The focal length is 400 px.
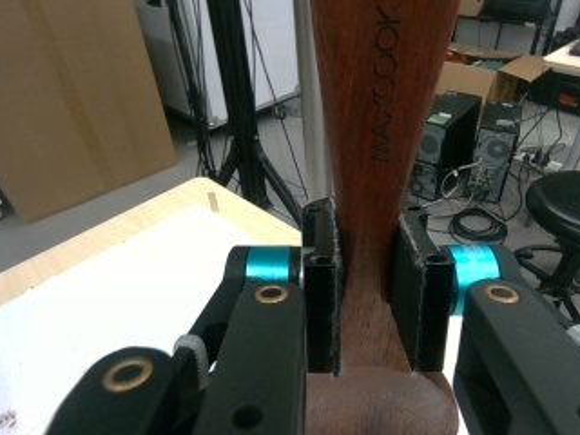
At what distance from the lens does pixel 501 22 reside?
8.230 ft

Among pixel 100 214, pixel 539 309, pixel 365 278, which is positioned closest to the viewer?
pixel 539 309

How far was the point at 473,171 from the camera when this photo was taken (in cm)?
159.3

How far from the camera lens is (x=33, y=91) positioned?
1.579 meters

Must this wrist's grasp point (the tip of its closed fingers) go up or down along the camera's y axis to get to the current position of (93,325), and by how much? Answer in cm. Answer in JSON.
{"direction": "down", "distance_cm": 12.4}

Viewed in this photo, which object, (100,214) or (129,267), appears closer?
(129,267)

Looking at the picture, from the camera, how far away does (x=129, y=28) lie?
1.679 m

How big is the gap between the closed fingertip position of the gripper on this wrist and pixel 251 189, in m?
1.512

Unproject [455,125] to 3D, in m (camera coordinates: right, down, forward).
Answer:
(0.672, -0.371, 1.544)

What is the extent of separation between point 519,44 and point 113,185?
263.5 centimetres

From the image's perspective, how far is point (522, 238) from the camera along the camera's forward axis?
1472 millimetres

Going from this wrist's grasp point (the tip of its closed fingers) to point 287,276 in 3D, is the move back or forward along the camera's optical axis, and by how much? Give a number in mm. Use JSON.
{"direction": "back", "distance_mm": 27}

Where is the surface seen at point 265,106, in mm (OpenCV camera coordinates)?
(-139, -656, 2333)

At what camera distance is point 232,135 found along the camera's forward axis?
4.872 ft

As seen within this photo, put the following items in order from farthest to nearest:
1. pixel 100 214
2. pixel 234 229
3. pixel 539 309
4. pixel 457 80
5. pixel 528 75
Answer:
pixel 457 80 → pixel 528 75 → pixel 100 214 → pixel 234 229 → pixel 539 309

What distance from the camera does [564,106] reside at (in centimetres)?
229.6

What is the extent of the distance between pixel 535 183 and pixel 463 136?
26.56 inches

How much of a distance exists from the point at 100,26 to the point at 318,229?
1.864 metres

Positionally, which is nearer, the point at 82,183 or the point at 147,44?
the point at 82,183

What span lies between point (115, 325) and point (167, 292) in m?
0.070

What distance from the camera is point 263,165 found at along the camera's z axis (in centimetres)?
154.4

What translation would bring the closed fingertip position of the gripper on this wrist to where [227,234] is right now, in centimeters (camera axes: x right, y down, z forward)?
(-11.1, 2.0, 49.7)

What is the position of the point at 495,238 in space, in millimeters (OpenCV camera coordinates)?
(799, 81, 1469)

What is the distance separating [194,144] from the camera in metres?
2.262

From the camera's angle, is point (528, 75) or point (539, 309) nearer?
point (539, 309)

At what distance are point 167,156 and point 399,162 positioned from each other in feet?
6.868

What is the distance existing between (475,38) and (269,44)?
155.0 cm
